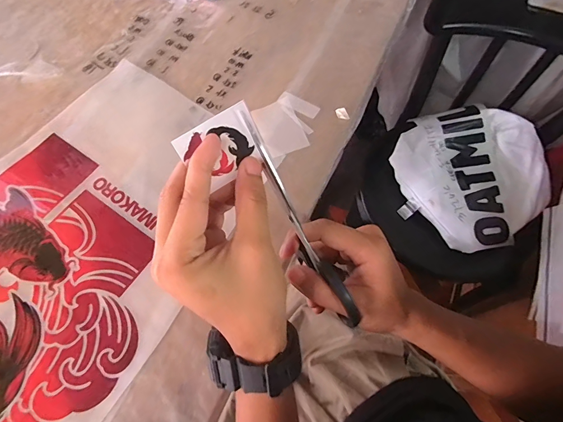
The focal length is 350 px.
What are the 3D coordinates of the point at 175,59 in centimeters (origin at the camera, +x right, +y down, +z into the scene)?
(-13.5, -19.4, 43.8)

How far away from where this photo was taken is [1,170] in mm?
368

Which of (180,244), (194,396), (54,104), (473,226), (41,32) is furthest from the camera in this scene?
(473,226)

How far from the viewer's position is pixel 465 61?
2.455ft

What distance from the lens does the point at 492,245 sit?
694 mm

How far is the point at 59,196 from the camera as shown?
0.358 m

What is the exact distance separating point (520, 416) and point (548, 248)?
0.402 m

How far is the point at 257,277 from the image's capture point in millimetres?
209

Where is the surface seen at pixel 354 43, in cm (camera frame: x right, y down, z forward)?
(9.3, -21.5, 44.8)

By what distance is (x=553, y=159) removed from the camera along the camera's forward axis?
2.524 ft

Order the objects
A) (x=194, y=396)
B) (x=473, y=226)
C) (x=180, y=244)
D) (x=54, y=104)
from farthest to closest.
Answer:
(x=473, y=226), (x=54, y=104), (x=194, y=396), (x=180, y=244)

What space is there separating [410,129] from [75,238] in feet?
2.235

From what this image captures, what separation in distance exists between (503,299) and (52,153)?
0.912 m

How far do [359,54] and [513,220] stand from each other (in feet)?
1.688

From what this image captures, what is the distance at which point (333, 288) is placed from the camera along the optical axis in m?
0.255

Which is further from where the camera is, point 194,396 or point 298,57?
point 298,57

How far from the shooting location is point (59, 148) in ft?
1.244

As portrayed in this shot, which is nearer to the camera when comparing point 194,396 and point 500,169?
point 194,396

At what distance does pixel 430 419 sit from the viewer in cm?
43.3

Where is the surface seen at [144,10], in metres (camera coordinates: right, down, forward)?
(-0.188, -0.274, 0.469)

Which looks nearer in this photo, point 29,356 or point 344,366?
point 29,356

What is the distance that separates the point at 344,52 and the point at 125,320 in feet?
1.299

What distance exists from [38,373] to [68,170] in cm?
20.0
